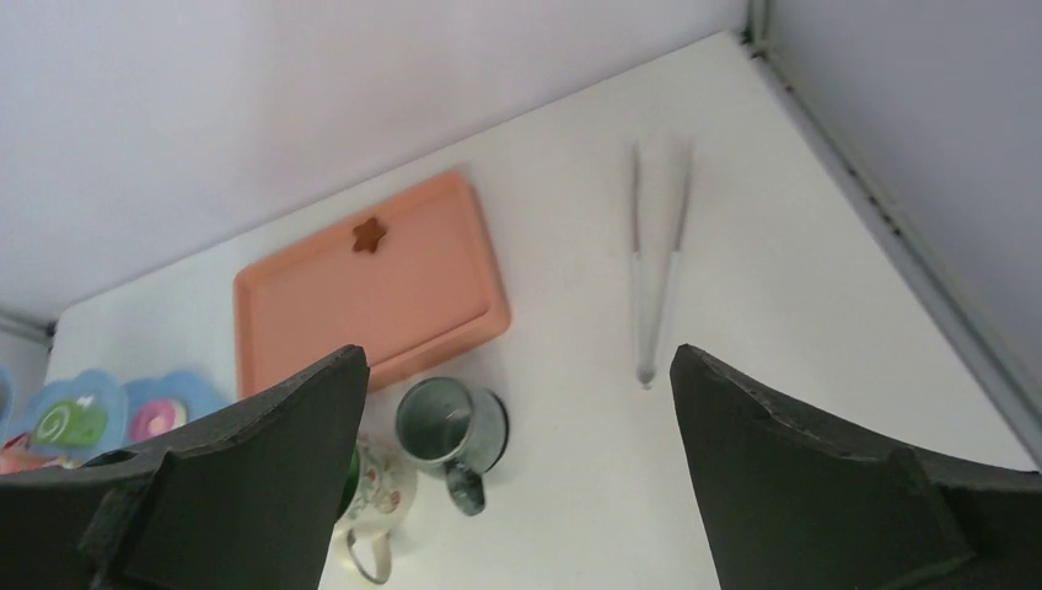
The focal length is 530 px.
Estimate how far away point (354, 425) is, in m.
0.138
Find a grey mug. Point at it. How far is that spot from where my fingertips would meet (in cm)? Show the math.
Where the fingertips would meet: pixel (519, 355), depth: about 14.9 cm
Grey mug: pixel (450, 420), depth: about 52.2 cm
Ahead = object depth - fingertip depth = 52.2 - 14.9 = 37.3 cm
Right of the fingertips: about -7.2 cm
Down from the fingertips: about 10.7 cm
Total distance = sqrt(ahead^2 + right^2 + down^2) = sqrt(37.3^2 + (-7.2)^2 + 10.7^2) = 39.5 cm
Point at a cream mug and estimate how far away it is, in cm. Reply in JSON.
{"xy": [381, 479], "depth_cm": 48.8}
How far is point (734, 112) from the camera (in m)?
0.628
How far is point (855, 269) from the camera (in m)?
0.511
